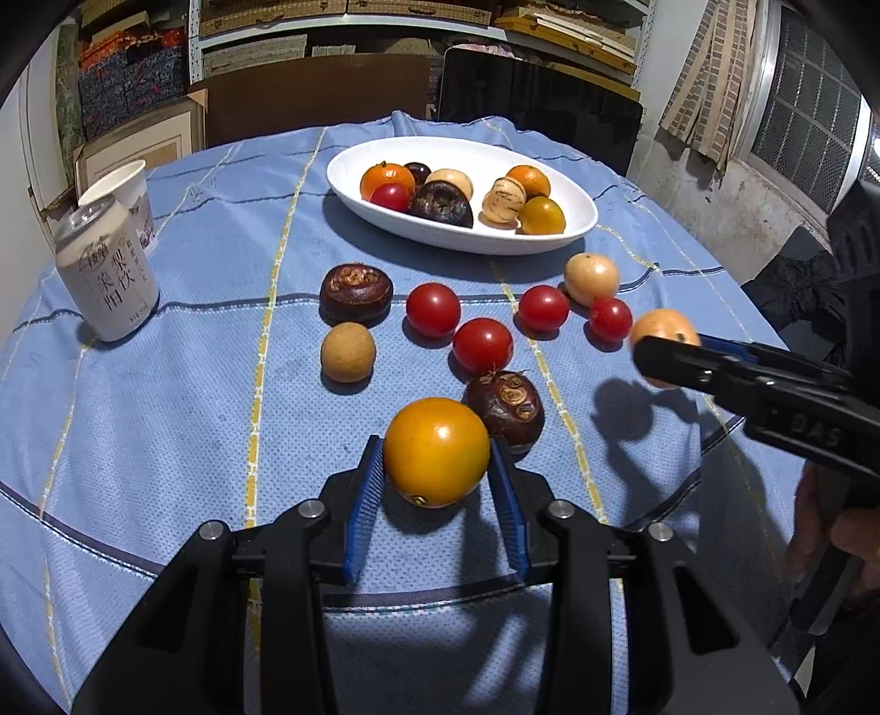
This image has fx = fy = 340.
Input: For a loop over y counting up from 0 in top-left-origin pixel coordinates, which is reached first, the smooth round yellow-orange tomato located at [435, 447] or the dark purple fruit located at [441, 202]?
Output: the dark purple fruit
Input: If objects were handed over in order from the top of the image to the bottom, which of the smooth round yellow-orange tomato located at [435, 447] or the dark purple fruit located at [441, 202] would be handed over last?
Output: the smooth round yellow-orange tomato
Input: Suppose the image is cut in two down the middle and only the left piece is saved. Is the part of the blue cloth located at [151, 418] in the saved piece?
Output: yes
